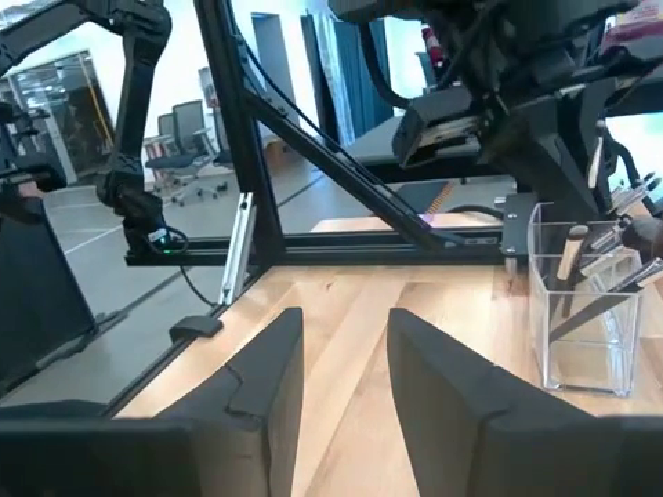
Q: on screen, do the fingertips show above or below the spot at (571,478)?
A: The fingertips appear above the spot at (571,478) in the picture.
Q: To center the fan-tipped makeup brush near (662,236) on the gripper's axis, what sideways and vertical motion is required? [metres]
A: Go 0.186 m right and 0.023 m down.
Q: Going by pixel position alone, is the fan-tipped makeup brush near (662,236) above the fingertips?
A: Yes.
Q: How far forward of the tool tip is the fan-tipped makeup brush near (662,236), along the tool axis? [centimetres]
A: Approx. 13.7 cm.
